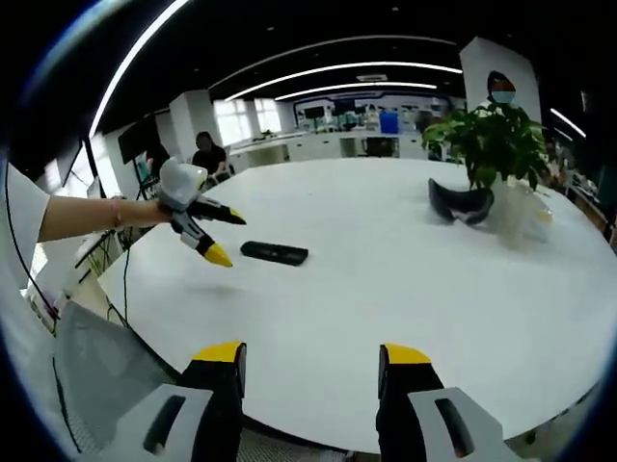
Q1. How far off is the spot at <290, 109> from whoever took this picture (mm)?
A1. The camera is 5007 millimetres from the spot at <290, 109>.

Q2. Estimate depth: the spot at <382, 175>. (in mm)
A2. About 710 millimetres.

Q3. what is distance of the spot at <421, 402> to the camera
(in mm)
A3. Approximately 47 millimetres.

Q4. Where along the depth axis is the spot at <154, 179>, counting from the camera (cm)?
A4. Somewhere near 147.4 centimetres.

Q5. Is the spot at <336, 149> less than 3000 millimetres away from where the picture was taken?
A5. yes

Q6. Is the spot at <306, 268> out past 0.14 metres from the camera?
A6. yes

